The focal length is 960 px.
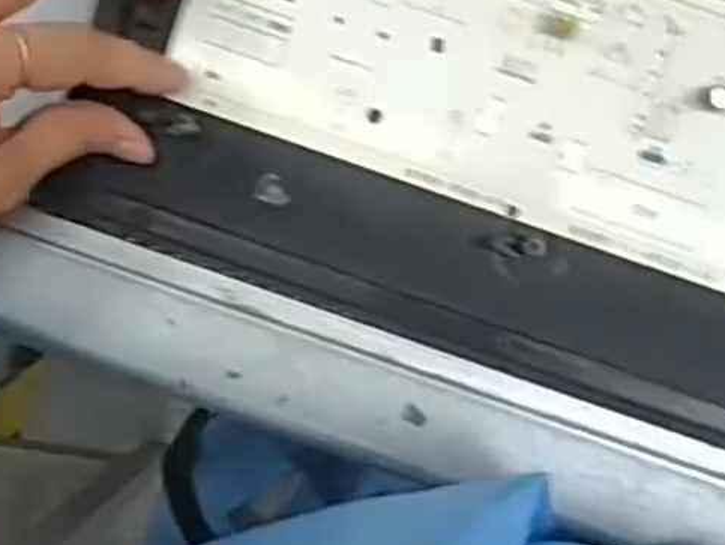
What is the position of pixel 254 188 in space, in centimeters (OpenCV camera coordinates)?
(-3.9, -3.1, 35.6)

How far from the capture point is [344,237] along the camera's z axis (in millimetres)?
353

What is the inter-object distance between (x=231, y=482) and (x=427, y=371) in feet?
0.45

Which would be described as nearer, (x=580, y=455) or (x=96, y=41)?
(x=96, y=41)

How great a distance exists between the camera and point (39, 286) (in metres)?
0.35

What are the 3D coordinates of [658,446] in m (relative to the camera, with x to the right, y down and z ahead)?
(0.107, 0.062, 0.343)

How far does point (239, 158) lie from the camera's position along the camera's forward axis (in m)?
0.35

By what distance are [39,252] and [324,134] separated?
0.365ft

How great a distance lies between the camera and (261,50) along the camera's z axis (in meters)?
0.35

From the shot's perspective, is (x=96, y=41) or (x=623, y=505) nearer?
(x=96, y=41)

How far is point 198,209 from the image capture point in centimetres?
35.7

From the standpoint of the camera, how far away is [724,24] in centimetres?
33.5

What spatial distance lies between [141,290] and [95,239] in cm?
2.6

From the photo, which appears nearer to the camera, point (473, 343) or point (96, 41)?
point (96, 41)

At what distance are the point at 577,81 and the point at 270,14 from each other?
0.11 metres

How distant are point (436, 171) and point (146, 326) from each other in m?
0.12

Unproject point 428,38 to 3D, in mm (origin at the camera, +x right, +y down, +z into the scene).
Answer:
(24, -85, 345)

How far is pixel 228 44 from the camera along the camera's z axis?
13.83 inches

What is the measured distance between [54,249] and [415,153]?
134 mm

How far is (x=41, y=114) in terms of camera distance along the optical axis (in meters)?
0.33

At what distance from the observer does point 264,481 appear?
0.42m
